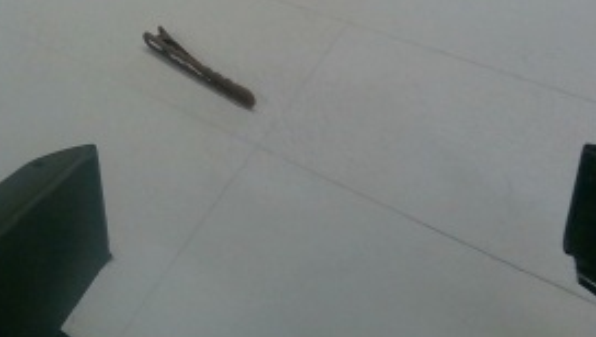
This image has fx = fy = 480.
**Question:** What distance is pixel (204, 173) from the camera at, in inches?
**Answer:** 8.7 inches.

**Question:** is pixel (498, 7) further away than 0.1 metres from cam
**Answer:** Yes.

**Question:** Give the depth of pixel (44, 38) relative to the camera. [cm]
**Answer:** 28.1 centimetres.

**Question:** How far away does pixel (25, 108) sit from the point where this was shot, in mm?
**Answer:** 253 millimetres.

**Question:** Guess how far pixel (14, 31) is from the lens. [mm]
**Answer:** 287 millimetres.

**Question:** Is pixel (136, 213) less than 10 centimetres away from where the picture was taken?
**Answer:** No.

